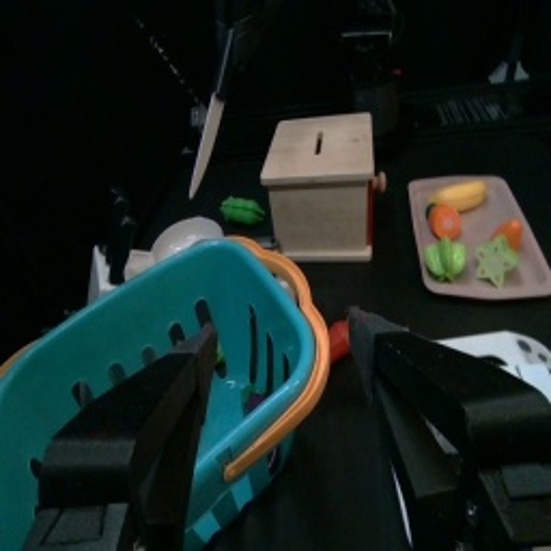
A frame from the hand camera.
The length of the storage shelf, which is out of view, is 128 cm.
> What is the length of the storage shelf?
128 cm
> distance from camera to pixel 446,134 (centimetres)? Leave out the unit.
64.9
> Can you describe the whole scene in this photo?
A dark gripper reaches over a black surface, with a teal basket with an orange handle on the left. Behind it are a wooden box with a slot in its lid and a knife with its blade pointing down. On the right, a pale pinkish tray holds several toy fruits and vegetables.
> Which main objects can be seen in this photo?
A basket, a knife, a wooden box, a tray, and toy fruits and vegetables
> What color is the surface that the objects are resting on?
Black
